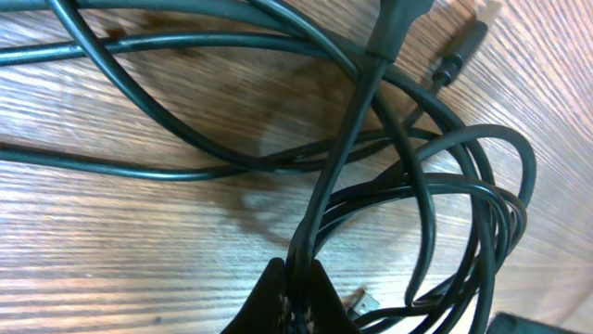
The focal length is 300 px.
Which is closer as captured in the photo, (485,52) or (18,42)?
(18,42)

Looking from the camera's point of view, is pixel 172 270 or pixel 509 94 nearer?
pixel 172 270

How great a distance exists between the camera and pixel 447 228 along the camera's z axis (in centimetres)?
18.6

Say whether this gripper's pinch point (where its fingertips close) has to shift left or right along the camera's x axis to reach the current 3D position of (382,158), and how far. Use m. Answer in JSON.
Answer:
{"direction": "right", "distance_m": 0.037}

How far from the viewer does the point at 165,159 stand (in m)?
0.09

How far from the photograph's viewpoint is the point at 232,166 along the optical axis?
95mm

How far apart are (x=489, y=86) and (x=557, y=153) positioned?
120mm

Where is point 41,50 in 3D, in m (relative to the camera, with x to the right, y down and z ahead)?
(-0.053, -0.024, 0.062)

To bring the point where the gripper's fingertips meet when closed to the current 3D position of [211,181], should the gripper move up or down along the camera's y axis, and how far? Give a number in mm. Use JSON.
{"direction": "up", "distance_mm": 29}

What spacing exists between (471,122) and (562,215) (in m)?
0.23

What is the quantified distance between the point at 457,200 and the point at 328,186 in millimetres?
127

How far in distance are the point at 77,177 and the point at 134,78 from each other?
0.03 meters

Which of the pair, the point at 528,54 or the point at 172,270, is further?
the point at 528,54

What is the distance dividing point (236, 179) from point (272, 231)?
3.0cm

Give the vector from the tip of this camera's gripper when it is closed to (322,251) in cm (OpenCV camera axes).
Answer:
(1.3, 0.5, 4.4)

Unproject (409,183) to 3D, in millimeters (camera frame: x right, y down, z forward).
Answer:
(42, 6, 112)

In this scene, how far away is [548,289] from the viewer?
414 millimetres

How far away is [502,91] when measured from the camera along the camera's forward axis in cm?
14.4

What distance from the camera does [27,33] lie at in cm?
6.1

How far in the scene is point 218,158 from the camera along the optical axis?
0.288 feet

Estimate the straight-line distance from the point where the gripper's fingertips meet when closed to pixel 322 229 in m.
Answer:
0.02

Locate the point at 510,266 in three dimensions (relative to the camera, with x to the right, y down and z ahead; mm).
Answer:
(205, 95, 285)

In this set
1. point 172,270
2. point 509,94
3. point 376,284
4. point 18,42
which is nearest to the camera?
point 18,42

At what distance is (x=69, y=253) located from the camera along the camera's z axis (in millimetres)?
86

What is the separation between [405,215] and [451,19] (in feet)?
0.30

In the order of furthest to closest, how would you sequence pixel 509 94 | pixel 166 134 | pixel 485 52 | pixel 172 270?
pixel 509 94
pixel 485 52
pixel 172 270
pixel 166 134

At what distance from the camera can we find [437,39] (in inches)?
4.35
